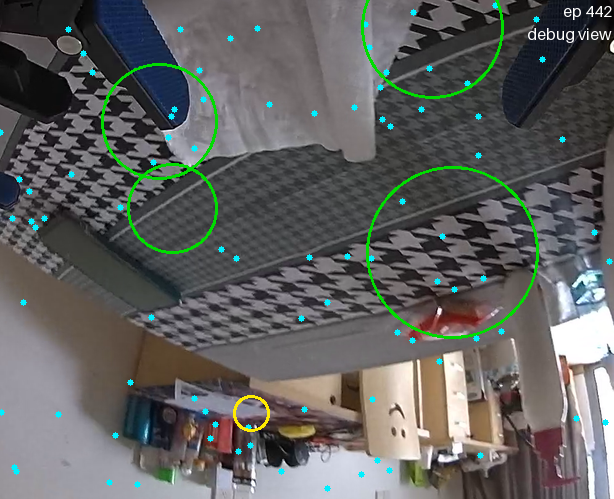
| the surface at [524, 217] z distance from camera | 25.0 centimeters |
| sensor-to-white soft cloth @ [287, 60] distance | 17.1 centimeters |
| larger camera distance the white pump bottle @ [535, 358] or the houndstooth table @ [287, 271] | the houndstooth table |
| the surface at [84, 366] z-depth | 95.8 centimeters |
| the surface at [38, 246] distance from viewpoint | 35.4 centimeters |
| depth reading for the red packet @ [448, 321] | 35.0 centimeters |
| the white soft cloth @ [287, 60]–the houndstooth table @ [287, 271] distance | 20.0 centimeters |
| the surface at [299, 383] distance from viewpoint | 86.5 centimeters |
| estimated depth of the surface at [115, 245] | 33.0 centimeters |
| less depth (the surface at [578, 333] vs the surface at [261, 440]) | the surface at [261, 440] |
